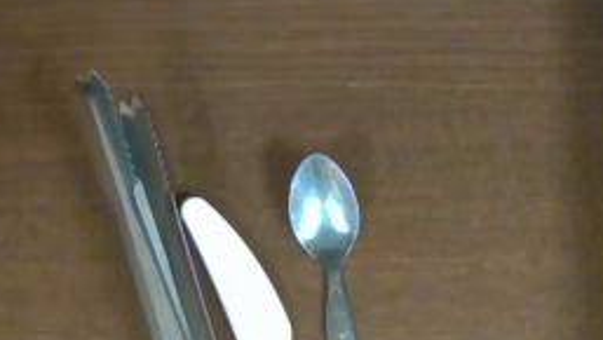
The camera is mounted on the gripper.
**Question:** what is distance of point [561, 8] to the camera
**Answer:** The camera is 13.4 in from point [561, 8].

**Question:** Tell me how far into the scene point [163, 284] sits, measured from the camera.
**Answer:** Point [163, 284] sits about 12.4 in away.

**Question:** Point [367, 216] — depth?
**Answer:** Somewhere near 12.6 in.

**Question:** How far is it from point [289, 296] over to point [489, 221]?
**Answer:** I get 3.5 in.

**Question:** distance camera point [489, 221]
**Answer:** Around 12.4 in.

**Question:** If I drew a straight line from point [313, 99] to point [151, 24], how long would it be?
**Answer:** The distance is about 3.4 in.

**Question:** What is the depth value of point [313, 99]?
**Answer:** I'd say 13.3 in.

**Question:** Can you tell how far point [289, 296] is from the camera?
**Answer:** It's roughly 12.3 in from the lens.

